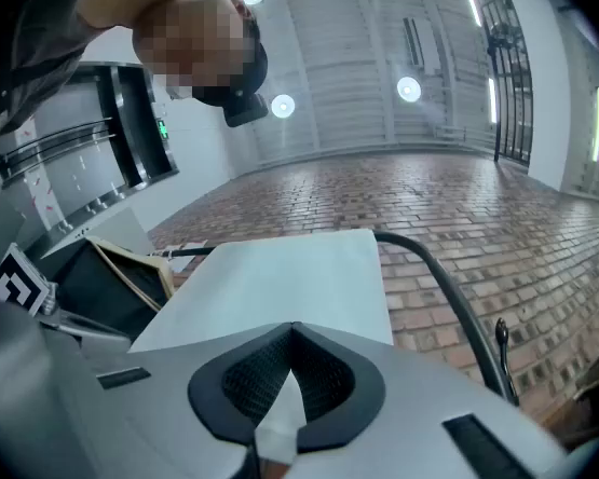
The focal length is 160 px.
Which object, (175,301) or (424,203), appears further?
(424,203)

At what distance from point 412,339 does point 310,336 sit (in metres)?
0.394

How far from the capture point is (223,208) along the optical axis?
1533 mm

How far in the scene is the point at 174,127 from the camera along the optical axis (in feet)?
6.466

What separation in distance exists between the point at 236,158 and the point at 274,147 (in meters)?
1.048

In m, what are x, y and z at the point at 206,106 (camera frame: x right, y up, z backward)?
(-1.979, 2.889, -2.625)

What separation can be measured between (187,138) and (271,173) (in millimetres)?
1683

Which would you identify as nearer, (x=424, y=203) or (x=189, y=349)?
(x=189, y=349)

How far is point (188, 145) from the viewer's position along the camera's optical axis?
230.8 centimetres

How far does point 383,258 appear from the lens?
1.847ft

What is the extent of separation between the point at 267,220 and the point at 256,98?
31.83 inches

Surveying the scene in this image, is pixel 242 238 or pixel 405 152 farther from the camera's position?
pixel 405 152

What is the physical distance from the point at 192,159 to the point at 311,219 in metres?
2.819

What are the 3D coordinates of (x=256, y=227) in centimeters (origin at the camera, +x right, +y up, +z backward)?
(-27.1, 7.8, -99.9)

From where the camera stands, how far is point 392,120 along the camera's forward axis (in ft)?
10.475

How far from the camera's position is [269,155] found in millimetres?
4125

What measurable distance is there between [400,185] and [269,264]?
131.4 centimetres

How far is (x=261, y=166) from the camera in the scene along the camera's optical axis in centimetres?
407.2

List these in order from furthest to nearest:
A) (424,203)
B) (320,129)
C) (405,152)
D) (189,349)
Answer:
(320,129)
(405,152)
(424,203)
(189,349)

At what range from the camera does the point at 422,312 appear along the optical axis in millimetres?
360

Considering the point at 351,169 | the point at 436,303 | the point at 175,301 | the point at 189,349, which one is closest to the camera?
the point at 189,349

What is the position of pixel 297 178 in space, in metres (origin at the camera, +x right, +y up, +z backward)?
(-0.025, 0.765, -1.965)

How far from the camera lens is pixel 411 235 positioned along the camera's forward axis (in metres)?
0.633
